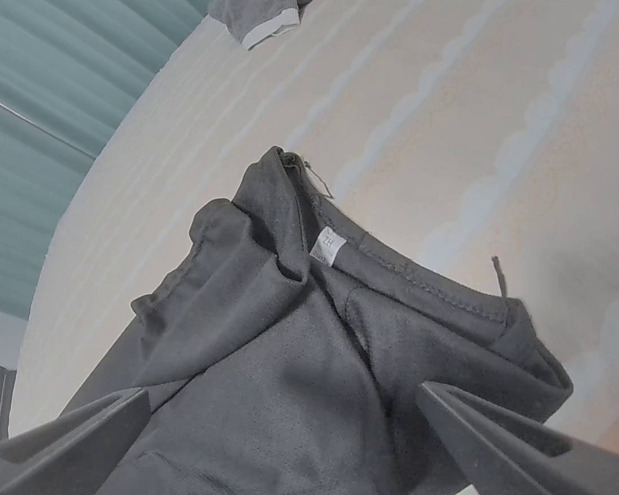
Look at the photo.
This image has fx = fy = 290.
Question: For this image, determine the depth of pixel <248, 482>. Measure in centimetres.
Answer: Approx. 11.7cm

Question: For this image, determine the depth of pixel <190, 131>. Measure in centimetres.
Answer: Approx. 39.0cm

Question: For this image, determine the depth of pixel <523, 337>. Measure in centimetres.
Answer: Approx. 8.8cm

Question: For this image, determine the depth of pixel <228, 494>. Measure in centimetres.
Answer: Approx. 11.9cm

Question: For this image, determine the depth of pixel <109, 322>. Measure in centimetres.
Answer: Approx. 30.9cm

